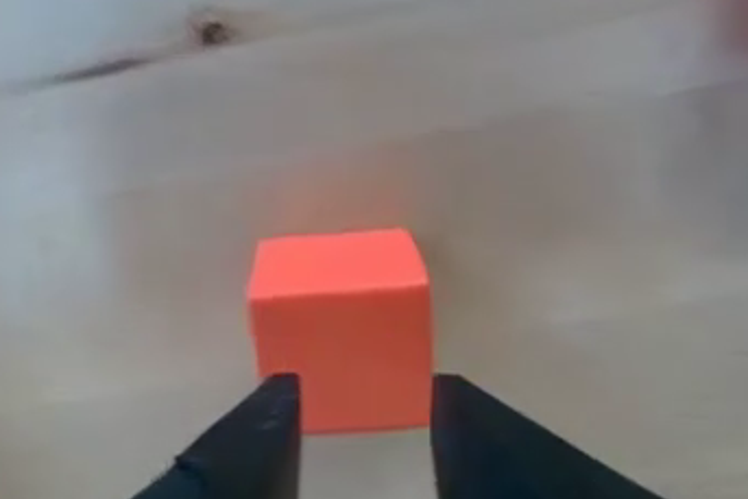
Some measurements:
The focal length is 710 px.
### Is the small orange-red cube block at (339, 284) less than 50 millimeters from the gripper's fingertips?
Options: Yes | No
Yes

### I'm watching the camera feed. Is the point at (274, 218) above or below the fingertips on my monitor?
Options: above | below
above

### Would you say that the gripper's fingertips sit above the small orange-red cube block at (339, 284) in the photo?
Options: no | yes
no

